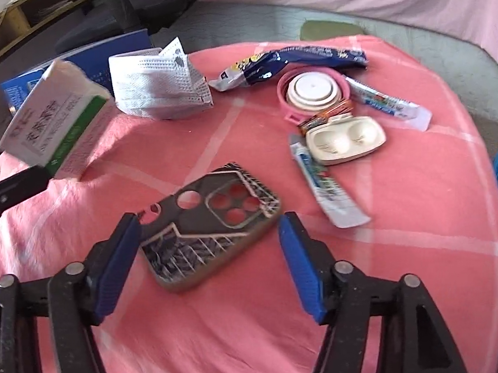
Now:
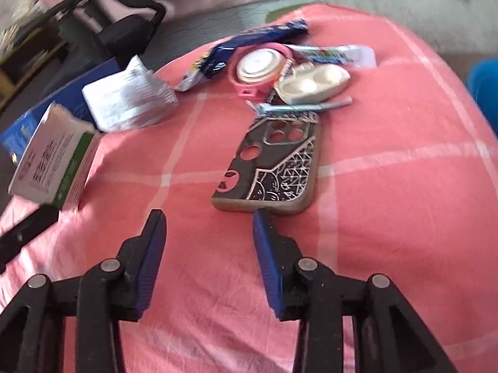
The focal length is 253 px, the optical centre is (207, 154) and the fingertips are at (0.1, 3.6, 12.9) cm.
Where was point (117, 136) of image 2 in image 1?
[134, 120]
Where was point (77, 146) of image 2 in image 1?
[83, 111]
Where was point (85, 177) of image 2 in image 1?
[88, 153]
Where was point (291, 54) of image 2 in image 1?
[349, 90]
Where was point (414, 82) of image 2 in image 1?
[455, 160]
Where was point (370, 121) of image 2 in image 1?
[412, 191]
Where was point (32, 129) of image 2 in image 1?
[36, 82]
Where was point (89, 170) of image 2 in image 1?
[94, 147]
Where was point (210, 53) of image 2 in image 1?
[260, 58]
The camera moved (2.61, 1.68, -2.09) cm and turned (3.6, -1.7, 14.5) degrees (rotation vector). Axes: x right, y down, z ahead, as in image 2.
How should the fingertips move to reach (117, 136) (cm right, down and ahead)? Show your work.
In image 1: (134, 120)
Lens distortion: too large to triangulate
Depth by eye ≈ 22.9 cm
Right of the camera ≈ -8.5 cm
Down from the camera ≈ -1.7 cm
From the fingertips = (right, down, depth) - fingertips = (-8.5, -1.7, 22.9) - (0.1, 3.6, 12.9) = (-8.6, -5.3, 10.0) cm
Between the fingers? no
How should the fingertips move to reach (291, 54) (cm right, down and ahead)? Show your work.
In image 1: (349, 90)
Lens distortion: too large to triangulate
Depth by eye ≈ 17.8 cm
Right of the camera ≈ 6.6 cm
Down from the camera ≈ -7.8 cm
From the fingertips = (right, down, depth) - fingertips = (6.6, -7.8, 17.8) - (0.1, 3.6, 12.9) = (6.5, -11.4, 4.9) cm
Between the fingers? no
